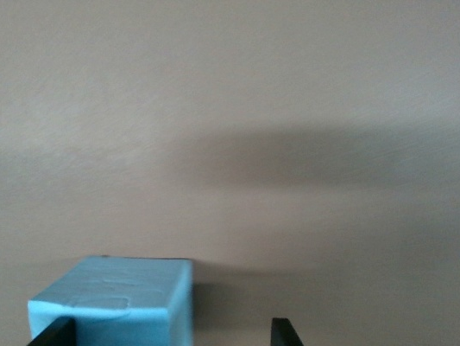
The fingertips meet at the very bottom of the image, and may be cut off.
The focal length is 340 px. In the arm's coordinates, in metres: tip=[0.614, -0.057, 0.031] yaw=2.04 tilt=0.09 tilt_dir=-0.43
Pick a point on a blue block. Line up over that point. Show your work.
Blue block: pixel (123, 334)
Where the gripper would land: (173, 338)
Offset right in the image: about -0.017 m
Offset up in the image: about 0.015 m
Image right, in the arm's axes = (cos(yaw), sin(yaw)) = (cos(2.04), sin(2.04)) = (-0.452, 0.892)
Image up, in the arm's axes = (-sin(yaw), cos(yaw)) = (-0.892, -0.452)
Move = offset right * image right + offset up * image up = -0.017 * (-0.452, 0.892) + 0.015 * (-0.892, -0.452) = (-0.006, -0.022) m
New position = tip + move = (0.614, -0.057) + (-0.006, -0.022) = (0.608, -0.079) m
Length of the move = sqrt((-0.006)^2 + (-0.022)^2) = 0.023 m
Lined up to begin with (within 0.02 m)? 0.023 >= 0.02, so no
